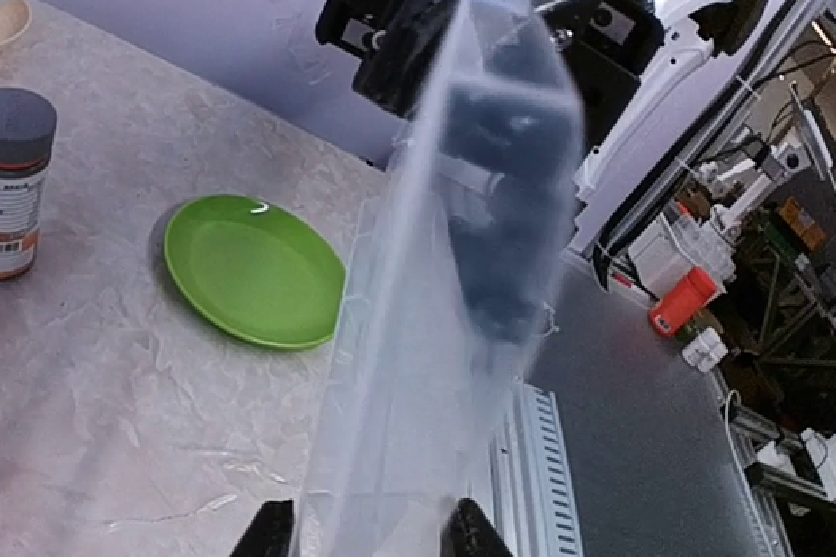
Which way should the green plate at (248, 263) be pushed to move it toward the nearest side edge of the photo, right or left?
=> Left.
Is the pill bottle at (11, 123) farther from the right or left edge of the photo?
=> Right.
